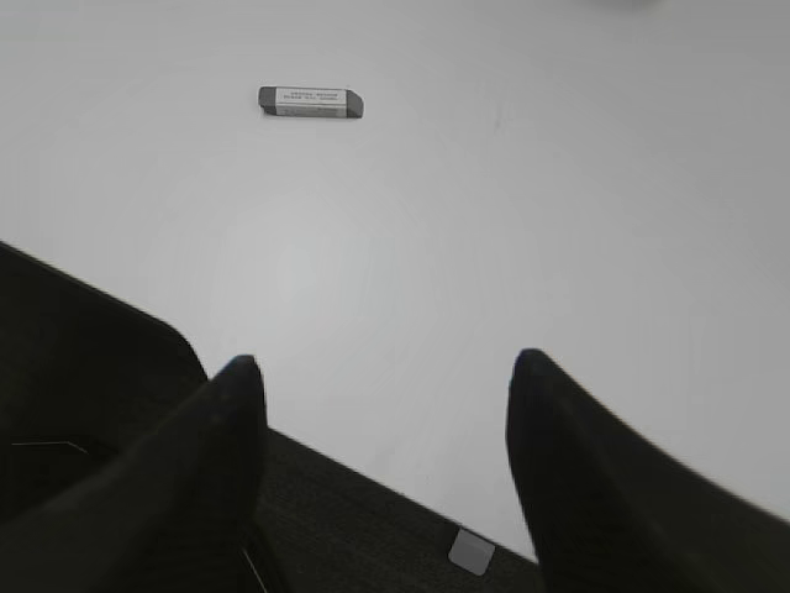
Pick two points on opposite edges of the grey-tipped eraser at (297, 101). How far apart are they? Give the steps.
Physical size ≈ 6.3 cm
Endpoints: (259, 100), (361, 104)
Apparent size = √((361 - 259)² + (104 - 100)²) = 102 px
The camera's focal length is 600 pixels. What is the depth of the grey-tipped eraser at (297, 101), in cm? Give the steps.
Depth = focal length · physical size / apparent size = 600 · 6.3 / 102 = 37.1 cm
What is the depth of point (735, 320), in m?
0.35
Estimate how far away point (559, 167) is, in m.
0.38
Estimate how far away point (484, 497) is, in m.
0.30
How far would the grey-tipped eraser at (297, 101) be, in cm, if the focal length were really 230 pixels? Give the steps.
Depth = focal length · physical size / apparent size = 230 · 6.3 / 102 = 14.2 cm
